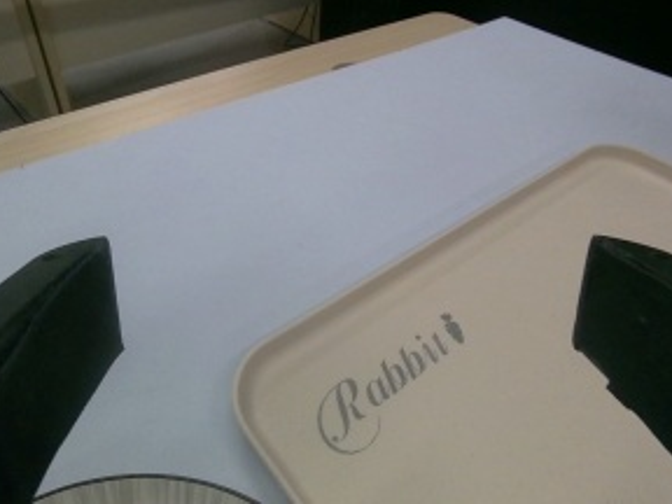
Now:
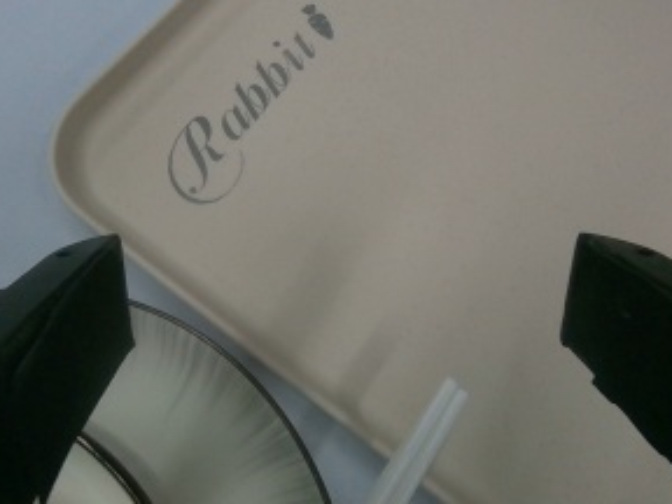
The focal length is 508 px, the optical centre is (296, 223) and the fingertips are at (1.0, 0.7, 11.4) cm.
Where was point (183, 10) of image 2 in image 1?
[352, 296]
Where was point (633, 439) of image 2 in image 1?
out of view
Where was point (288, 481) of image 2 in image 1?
out of view
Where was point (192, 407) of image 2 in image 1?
out of view
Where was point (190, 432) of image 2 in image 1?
out of view
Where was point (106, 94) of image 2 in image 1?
[283, 343]
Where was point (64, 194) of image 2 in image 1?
[238, 411]
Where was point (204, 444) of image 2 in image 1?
out of view
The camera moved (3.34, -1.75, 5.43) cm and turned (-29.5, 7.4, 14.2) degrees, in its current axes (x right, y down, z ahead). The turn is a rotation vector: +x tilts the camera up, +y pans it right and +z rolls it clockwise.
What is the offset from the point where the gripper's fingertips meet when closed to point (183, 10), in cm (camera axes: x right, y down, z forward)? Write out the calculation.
Match in image 1: (352, 296)
Lens distortion: small
Without the rotation = (352, 296) rotated by (29.5, -7.4, -14.2) degrees = (270, 19)
Disparity in x = 270 − 183 = 87 px
Pixels from centre = 270 − 296 = -26 px
Depth = (focal length × move right − pixels from centre × move ahead) / disparity = (508 × 3.34 − (-26) × 5.43) / 87 = (1696.72 − (-141.18)) / 87 = 1837.9 / 87 = 21.1 cm
Right of the camera = (x − centre x) × depth / focal length = (183 − 296) × 21.1 / 508 = -4.7 cm
Down from the camera = (y − centre y) × depth / focal length = (10 − 223) × 21.1 / 508 = -8.8 cm
Offset = (right, down, depth) − fingertips = (-4.7, -8.8, 21.1) − (1.0, 0.7, 11.4) = (-5.7, -9.5, 9.7) cm
If I closed now, would that point be between the fingertips? no
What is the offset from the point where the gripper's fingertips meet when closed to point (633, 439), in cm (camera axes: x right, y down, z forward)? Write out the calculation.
Match in image 1: out of view, so can't triangulate
Estimated depth ≈ 16.4 cm
Right of the camera ≈ 11.0 cm
Down from the camera ≈ 7.1 cm
Offset = (right, down, depth) − fingertips = (11.0, 7.1, 16.4) − (1.0, 0.7, 11.4) = (10.0, 6.4, 5.0) cm
If I closed now, would that point be between the fingertips? no
